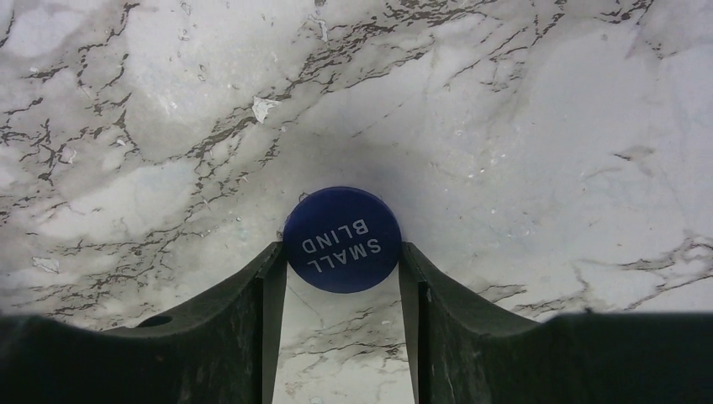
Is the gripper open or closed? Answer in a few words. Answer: Open, with fingers apart.
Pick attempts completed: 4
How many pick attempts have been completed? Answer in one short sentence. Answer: 4 pick attempts have been completed.
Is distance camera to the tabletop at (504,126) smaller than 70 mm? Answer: No.
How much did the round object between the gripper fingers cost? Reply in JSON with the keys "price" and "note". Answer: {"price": null, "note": "The price can't be told from the photo."}
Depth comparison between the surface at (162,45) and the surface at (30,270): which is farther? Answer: surface at (30,270)
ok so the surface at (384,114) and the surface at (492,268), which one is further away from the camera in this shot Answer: surface at (492,268)
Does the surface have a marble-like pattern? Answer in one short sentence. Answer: Yes, the surface has a marble-like pattern.
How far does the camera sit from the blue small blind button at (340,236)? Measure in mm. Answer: 140
